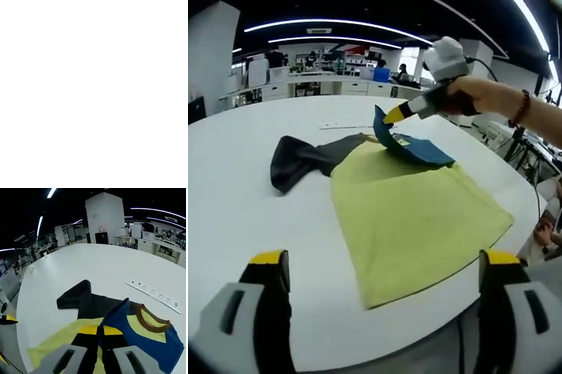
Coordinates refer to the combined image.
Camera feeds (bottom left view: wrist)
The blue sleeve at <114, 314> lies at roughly 4.7in from the camera.
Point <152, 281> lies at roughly 12.8in from the camera.
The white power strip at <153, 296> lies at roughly 9.9in from the camera.
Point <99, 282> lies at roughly 15.0in from the camera.
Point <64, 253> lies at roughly 41.0in from the camera.
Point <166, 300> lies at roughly 8.6in from the camera.
